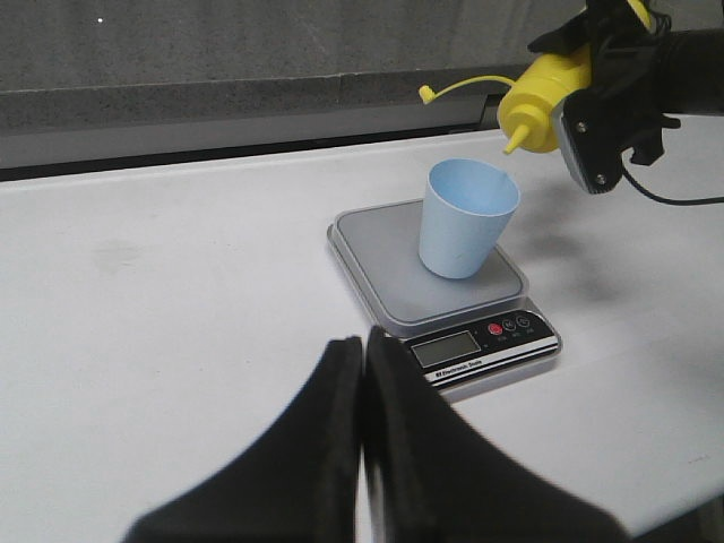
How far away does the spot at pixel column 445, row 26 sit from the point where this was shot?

Looks like 758mm.

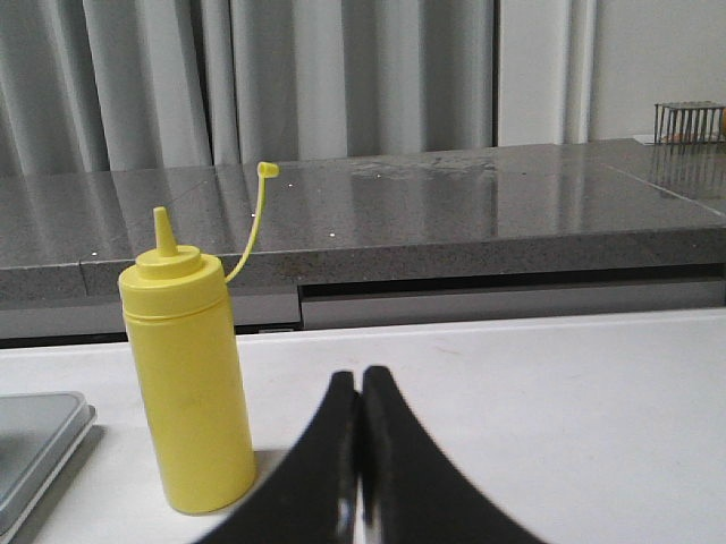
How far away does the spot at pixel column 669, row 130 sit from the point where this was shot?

Looks like 1035mm.

